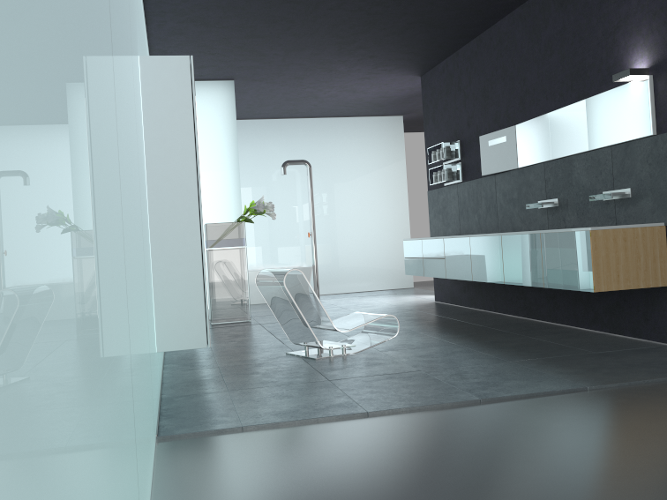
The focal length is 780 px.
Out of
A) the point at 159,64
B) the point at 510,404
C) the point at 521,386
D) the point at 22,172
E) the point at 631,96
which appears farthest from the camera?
the point at 631,96

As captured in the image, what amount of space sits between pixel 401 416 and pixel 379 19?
6.03m

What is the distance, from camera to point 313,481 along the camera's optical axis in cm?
369

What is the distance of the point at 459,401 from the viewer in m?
5.12

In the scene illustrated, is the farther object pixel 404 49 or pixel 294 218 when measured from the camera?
pixel 294 218

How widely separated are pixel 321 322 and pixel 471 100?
15.7 ft

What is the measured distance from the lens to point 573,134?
815 centimetres

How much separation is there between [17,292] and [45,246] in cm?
21

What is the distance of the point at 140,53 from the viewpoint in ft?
21.2

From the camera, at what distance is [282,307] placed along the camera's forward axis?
7.56m

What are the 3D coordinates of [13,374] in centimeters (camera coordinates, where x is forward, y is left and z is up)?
(80, 32, -13)

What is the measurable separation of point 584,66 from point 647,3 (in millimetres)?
1162

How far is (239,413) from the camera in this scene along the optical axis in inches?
206

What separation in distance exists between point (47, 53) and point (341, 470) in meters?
3.03

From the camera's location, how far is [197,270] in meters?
5.93

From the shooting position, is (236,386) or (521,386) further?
(236,386)

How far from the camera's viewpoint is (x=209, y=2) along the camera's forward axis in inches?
334

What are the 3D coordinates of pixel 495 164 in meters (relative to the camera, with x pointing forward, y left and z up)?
(10.06, -2.10, 1.11)

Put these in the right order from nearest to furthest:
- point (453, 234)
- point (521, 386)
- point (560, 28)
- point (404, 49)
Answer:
1. point (521, 386)
2. point (560, 28)
3. point (404, 49)
4. point (453, 234)

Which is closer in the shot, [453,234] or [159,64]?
[159,64]

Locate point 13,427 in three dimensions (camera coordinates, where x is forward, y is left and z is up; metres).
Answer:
(0.79, 0.32, -0.18)

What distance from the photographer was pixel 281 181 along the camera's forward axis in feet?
54.0

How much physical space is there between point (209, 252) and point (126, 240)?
873 cm
